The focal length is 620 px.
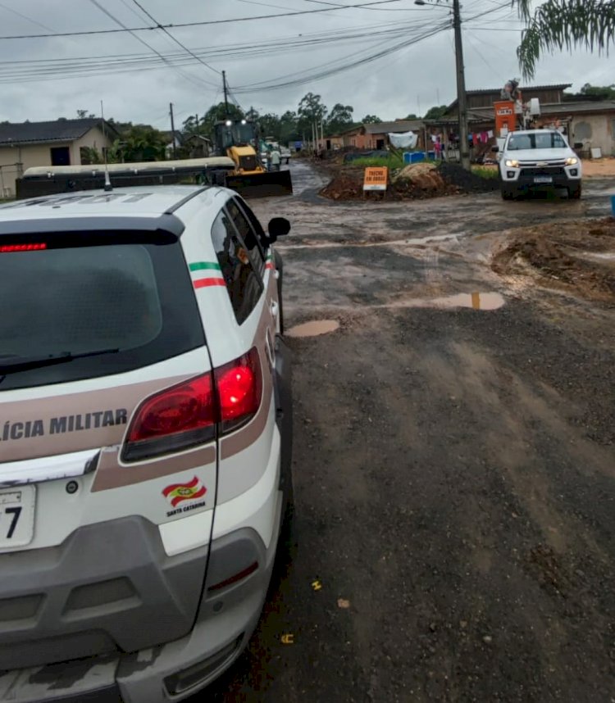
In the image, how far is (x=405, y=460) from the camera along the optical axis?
4.10 m

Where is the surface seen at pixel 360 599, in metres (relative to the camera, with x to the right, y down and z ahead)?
(0.25, 1.16, 2.89)

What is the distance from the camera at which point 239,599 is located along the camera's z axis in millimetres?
2098

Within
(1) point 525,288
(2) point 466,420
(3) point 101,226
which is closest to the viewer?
(3) point 101,226

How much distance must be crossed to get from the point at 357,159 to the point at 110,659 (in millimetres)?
46383

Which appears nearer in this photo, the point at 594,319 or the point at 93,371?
the point at 93,371

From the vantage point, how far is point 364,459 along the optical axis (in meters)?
4.15

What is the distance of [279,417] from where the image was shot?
107 inches

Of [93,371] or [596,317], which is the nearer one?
[93,371]

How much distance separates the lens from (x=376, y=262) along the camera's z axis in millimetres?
10523

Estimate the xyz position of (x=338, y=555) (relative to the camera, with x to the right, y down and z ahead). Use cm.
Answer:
(16, 106, 321)

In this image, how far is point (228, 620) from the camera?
2.09m

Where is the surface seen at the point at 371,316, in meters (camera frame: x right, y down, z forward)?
(0.77, -0.42, 7.38)

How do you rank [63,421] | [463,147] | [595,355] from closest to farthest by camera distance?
[63,421]
[595,355]
[463,147]

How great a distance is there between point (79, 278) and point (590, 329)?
571 centimetres

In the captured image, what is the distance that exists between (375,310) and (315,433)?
336 centimetres

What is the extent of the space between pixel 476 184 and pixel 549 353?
19589mm

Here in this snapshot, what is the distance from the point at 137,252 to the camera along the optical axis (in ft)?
7.27

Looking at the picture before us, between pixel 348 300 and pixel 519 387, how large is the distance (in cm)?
343

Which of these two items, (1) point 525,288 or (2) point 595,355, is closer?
(2) point 595,355

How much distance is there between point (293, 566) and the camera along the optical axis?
3135 mm

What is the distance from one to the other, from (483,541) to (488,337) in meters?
3.46

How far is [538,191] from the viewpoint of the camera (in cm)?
1791
